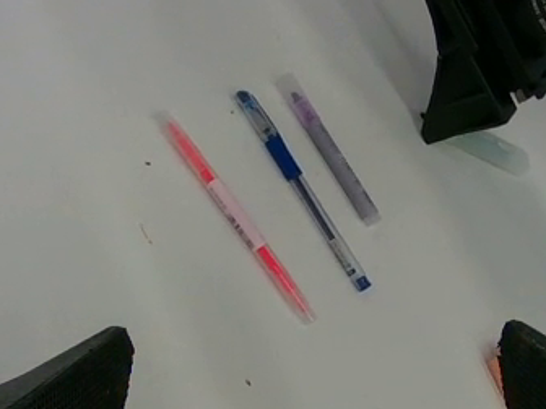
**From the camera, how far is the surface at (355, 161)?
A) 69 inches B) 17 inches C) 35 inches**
B

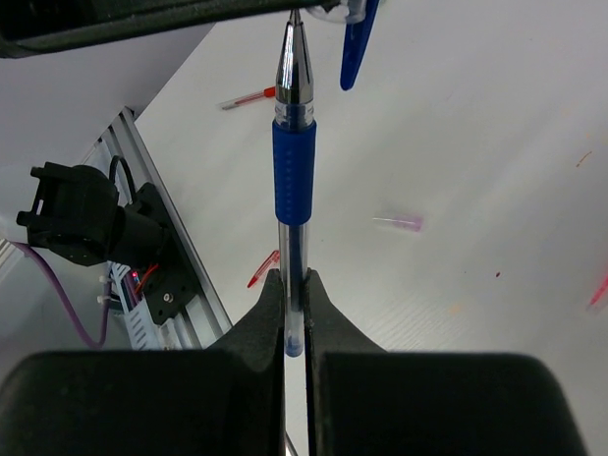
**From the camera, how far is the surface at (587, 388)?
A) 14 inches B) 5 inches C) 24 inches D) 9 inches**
D

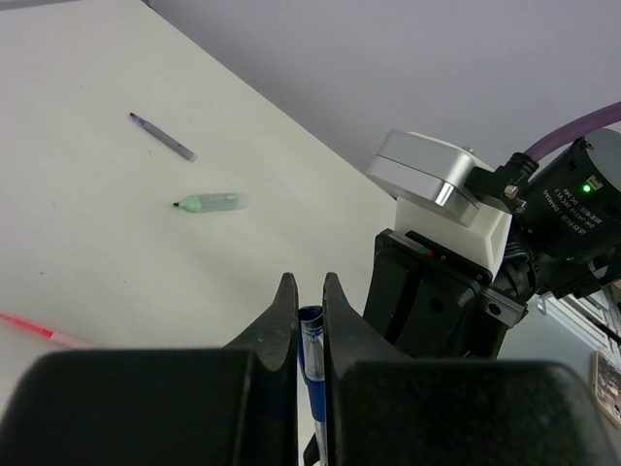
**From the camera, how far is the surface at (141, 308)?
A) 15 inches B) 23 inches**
A

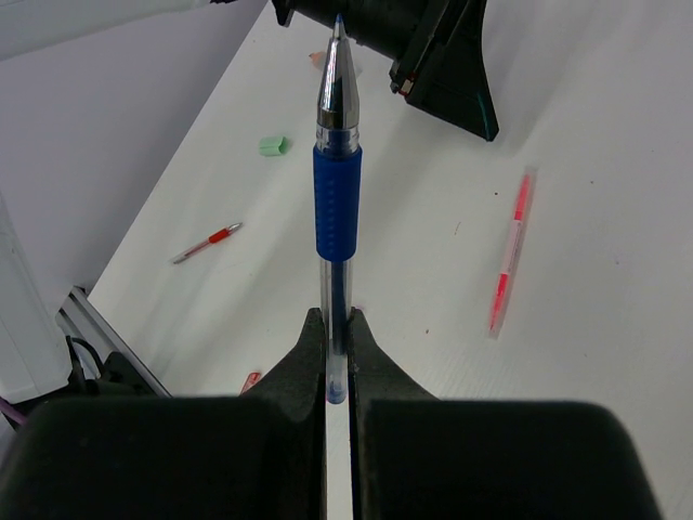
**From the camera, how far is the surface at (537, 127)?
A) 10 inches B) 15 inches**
B

